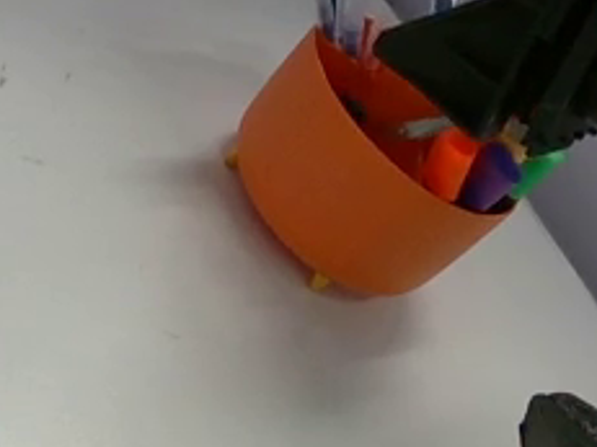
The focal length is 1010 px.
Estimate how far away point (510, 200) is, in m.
0.549
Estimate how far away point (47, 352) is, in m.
0.415
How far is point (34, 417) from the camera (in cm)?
39.0
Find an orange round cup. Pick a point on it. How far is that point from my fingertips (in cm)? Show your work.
Where the fingertips would meet: pixel (251, 412), depth ≈ 14.9 cm
Orange round cup: pixel (326, 176), depth ≈ 51.4 cm
Ahead = object depth - fingertip depth = 51.4 - 14.9 = 36.5 cm
Right of the fingertips ≈ 2.4 cm
Down from the fingertips ≈ -7.9 cm
Distance = √(ahead² + right² + down²) = √(36.5² + 2.4² + (-7.9)²) = 37.4 cm
